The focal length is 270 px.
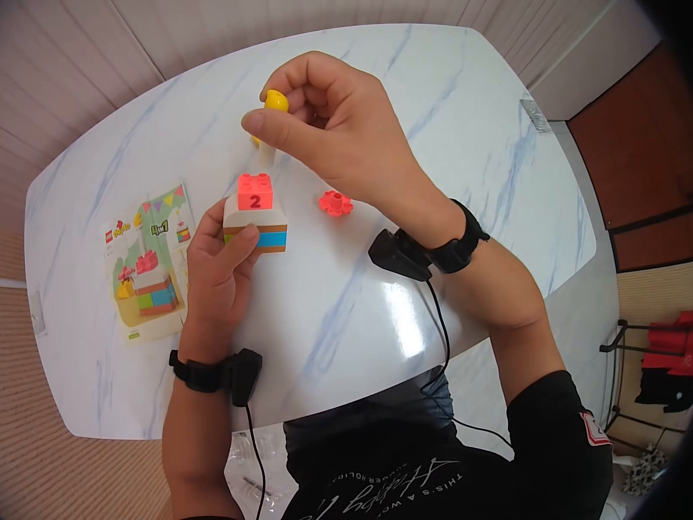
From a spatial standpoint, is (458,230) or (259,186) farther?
(259,186)

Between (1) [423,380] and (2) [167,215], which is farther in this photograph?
(1) [423,380]

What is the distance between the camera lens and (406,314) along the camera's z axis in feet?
1.07

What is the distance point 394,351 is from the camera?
31.8cm

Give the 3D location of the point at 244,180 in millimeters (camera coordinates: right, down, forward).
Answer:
(-91, -72, 222)

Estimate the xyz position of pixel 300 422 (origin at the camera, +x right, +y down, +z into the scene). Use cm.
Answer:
(-7.1, 28.0, 39.3)

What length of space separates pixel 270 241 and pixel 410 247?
138 millimetres

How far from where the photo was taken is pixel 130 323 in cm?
27.8

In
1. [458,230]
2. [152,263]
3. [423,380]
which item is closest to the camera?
[458,230]

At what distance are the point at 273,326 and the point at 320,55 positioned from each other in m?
0.28

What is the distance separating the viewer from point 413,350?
1.049 feet

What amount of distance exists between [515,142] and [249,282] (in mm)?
492

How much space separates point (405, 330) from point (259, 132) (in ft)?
0.90

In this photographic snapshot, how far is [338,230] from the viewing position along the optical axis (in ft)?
1.07

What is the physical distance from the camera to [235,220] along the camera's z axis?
23.3 centimetres

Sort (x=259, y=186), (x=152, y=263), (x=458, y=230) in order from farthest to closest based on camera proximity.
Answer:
(x=152, y=263)
(x=259, y=186)
(x=458, y=230)

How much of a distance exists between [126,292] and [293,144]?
32.7cm

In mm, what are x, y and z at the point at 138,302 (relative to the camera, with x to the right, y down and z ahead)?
(-283, 60, 281)

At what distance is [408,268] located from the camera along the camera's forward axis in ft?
0.81

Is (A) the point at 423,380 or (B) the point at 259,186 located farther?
(A) the point at 423,380

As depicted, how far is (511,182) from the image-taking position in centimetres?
36.3

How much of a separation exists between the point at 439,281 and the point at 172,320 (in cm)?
35.2

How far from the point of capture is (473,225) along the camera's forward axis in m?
0.20
